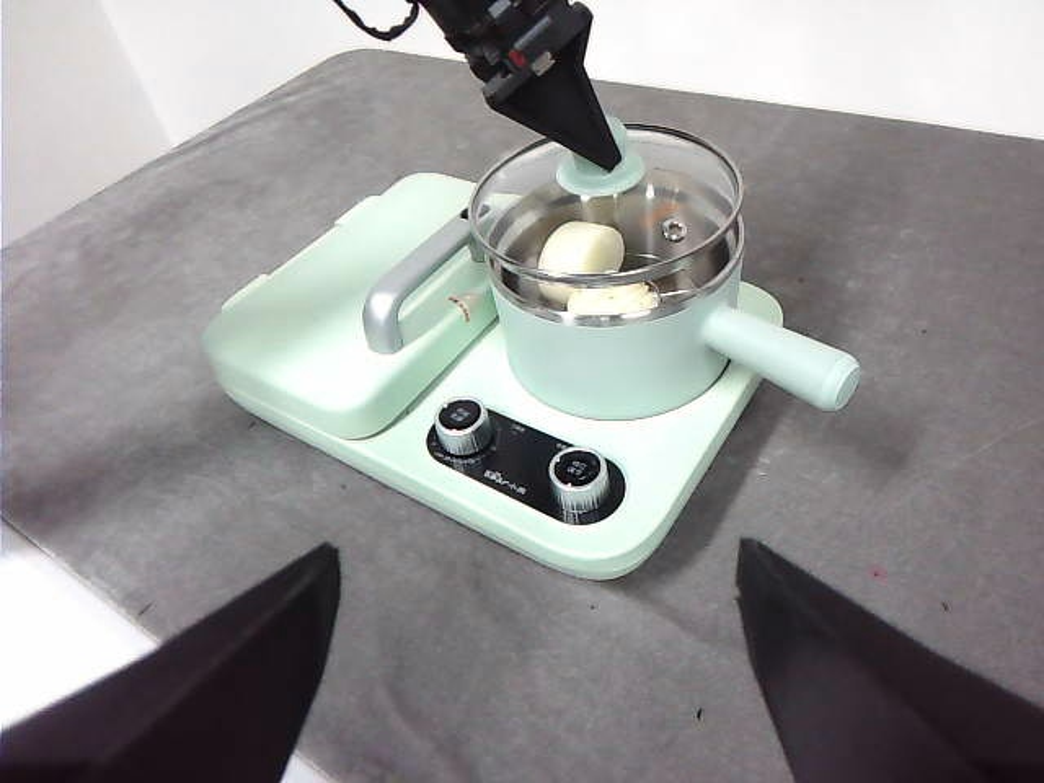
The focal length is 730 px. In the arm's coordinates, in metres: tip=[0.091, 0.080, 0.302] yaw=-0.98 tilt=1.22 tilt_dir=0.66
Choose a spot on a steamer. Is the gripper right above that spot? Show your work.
Steamer: at (610, 366)
Going straight down, the gripper lands: below the picture
Offset right in the picture ≈ 0.013 m
Offset up in the picture ≈ 0.253 m
Picture right, in the arm's axes = (cos(yaw), sin(yaw)) = (cos(-0.98), sin(-0.98)) = (0.557, -0.830)
Picture up, in the arm's axes = (-sin(yaw), cos(yaw)) = (0.830, 0.557)
Move = offset right × picture right + offset up × picture up = 0.013 × (0.557, -0.830) + 0.253 × (0.830, 0.557) = (0.217, 0.130) m
Goal = tip + move = (0.091, 0.080) + (0.217, 0.130) = (0.308, 0.210) m
Distance to move = √(0.217² + 0.130²) = 0.253 m
Lined up (within 0.02 m)? 0.253 ≥ 0.02, so no
